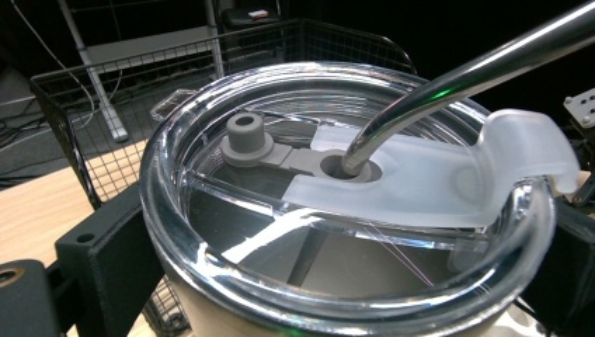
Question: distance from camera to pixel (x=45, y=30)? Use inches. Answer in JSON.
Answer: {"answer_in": 61.4}

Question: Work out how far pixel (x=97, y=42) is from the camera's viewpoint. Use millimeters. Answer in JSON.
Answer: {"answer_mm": 1669}

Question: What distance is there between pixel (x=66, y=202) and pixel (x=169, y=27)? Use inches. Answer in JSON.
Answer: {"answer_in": 70.4}

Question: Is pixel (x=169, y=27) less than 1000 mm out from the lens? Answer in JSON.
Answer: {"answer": false}

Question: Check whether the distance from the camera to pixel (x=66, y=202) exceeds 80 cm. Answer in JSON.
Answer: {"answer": false}

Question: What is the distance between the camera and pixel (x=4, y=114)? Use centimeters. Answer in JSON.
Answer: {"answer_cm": 182.3}

